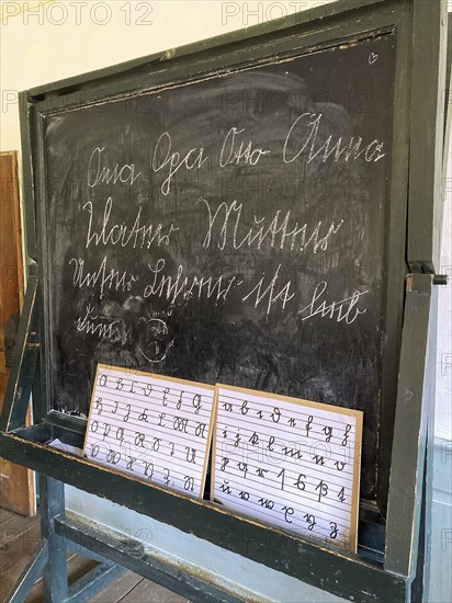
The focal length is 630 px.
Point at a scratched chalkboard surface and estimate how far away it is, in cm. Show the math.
Location: (228, 231)
Edges: (47, 343), (390, 136)
Size in the image = √((390 - 47)² + (343 - 136)²) = 401 px
Real size ≈ 90.3 cm
Depth = focal length · real size / size in the image = 630 · 90.3 / 401 = 141.9 cm
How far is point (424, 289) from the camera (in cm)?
118.5
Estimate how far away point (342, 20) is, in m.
1.233
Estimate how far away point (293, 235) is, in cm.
134.0
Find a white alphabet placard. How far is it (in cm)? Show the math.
Location: (289, 462)
Edges: (216, 405), (357, 516)
Size in the image = √((357 - 216)² + (516 - 405)²) = 179 px
Real size ≈ 38.1 cm
Depth = focal length · real size / size in the image = 630 · 38.1 / 179 = 134.1 cm
